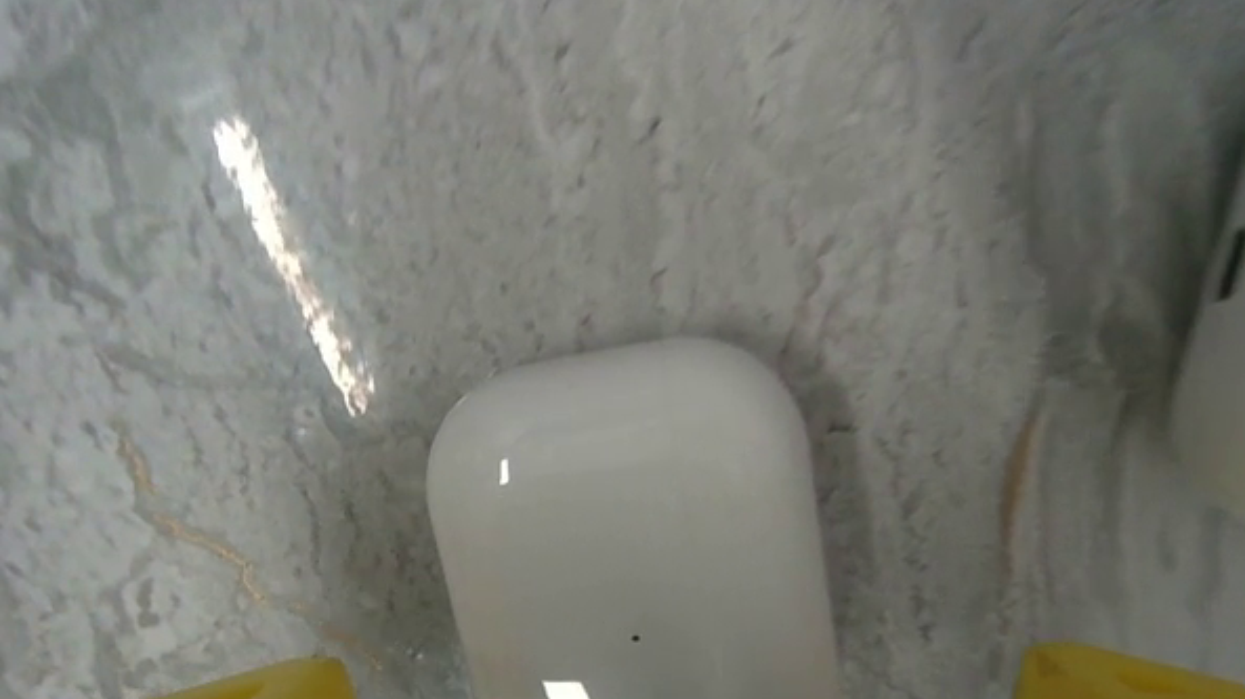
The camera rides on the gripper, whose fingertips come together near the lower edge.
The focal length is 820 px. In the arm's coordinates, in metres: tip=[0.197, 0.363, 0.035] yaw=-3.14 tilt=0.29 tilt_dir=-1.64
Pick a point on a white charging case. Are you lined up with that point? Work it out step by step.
White charging case: pixel (622, 502)
Where the gripper would land: (683, 681)
Gap right in the picture: about -0.006 m
Gap up in the picture: about 0.022 m
Picture right, in the arm's axes = (cos(yaw), sin(yaw)) = (cos(-3.14), sin(-3.14)) = (-1.000, -0.002)
Picture up, in the arm's axes = (-sin(yaw), cos(yaw)) = (0.002, -1.000)
Move = gap right * picture right + gap up * picture up = -0.006 * (-1.000, -0.002) + 0.022 * (0.002, -1.000) = (0.006, -0.022) m
New position = tip + move = (0.197, 0.363) + (0.006, -0.022) = (0.203, 0.341) m
Distance to move = sqrt(0.006^2 + (-0.022)^2) = 0.023 m
Lined up (within 0.02 m)? 0.023 >= 0.02, so no
